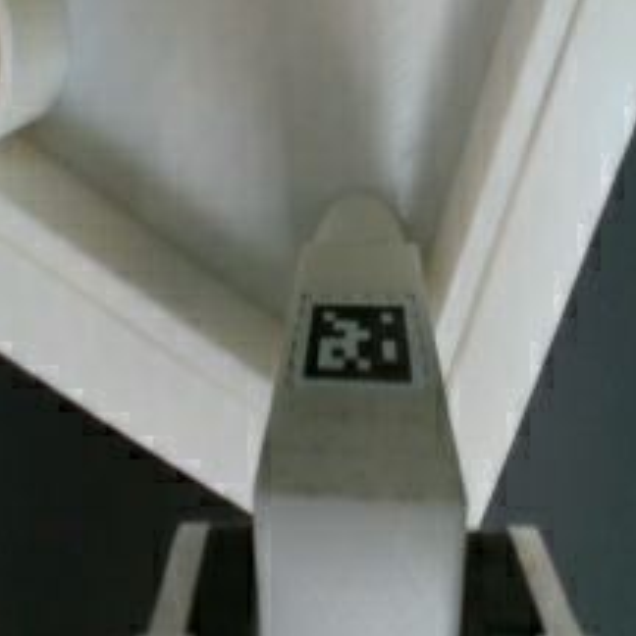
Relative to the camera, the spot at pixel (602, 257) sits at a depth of 5.8 in.
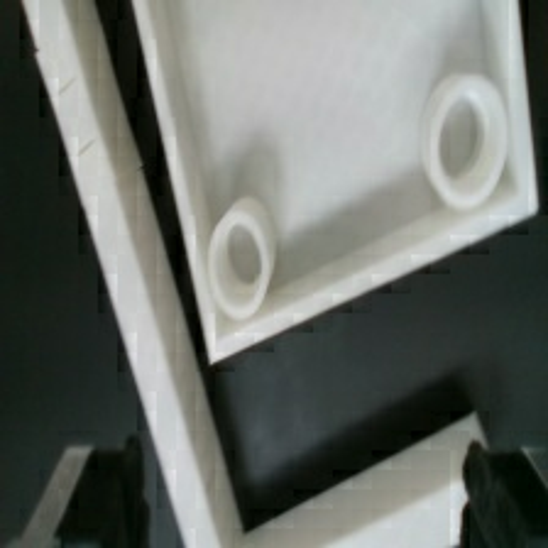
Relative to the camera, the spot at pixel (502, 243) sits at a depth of 8.1 in.
